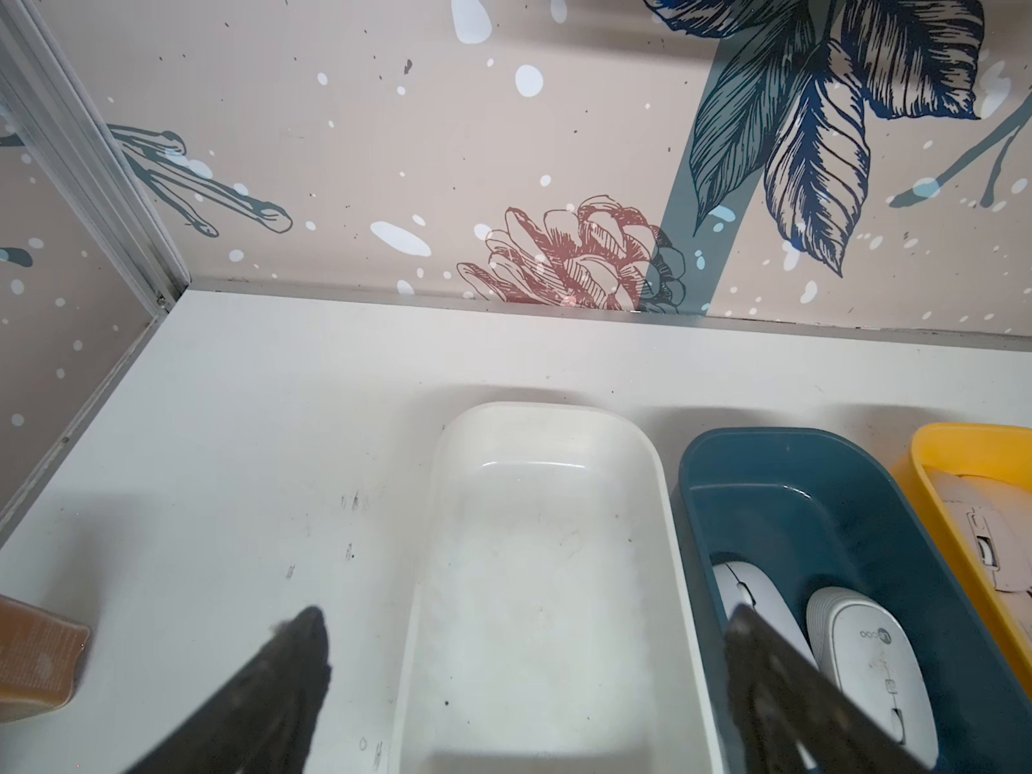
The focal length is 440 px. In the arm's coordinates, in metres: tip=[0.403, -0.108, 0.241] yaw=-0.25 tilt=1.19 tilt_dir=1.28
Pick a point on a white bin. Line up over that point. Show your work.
White bin: pixel (551, 413)
Spot straight below the gripper: (486, 727)
Gap right in the image ≈ 0.039 m
Gap up in the image ≈ 0.180 m
Image right, in the arm's axes = (cos(yaw), sin(yaw)) = (cos(-0.25), sin(-0.25)) = (0.969, -0.247)
Image up, in the arm's axes = (-sin(yaw), cos(yaw)) = (0.247, 0.969)
Move = gap right × image right + gap up × image up = 0.039 × (0.969, -0.247) + 0.180 × (0.247, 0.969) = (0.082, 0.165) m
Target = tip + move = (0.403, -0.108) + (0.082, 0.165) = (0.485, 0.057) m
Distance to move = √(0.082² + 0.165²) = 0.184 m
Lined up to begin with (within 0.02 m)? 0.184 ≥ 0.02, so no
